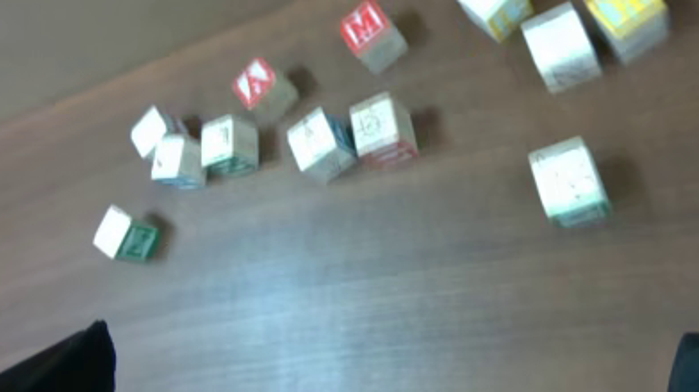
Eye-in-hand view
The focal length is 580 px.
Operator: How far into the scene is point 633,38, counting from the camera? Tell me briefly.
Robot: Around 29.7 cm.
Operator: how far away is point 32,350 from the camera in this shot
Tell me briefly.
Robot: About 50.5 cm from the camera.
Operator: Tell me the distance between the camera and point 328,280. Tell me briefly.
Robot: About 37.7 cm.
Operator: what is distance of point 345,225 to the camera
Tell me briefly.
Robot: Roughly 38.1 cm.
Operator: Quick one: depth of point 377,253? Answer in a sentence.
Robot: Point 377,253 sits about 36.4 cm away.
Operator: Length of the straight line joining point 32,350 and point 328,280? Tell me briefly.
Robot: Straight line: 28.7 cm.
Operator: Give the depth of point 587,314 relative to the camera. Tell me briefly.
Robot: About 29.3 cm.
Operator: Quick one: depth of point 38,325? Tell me briefly.
Robot: About 51.0 cm from the camera.
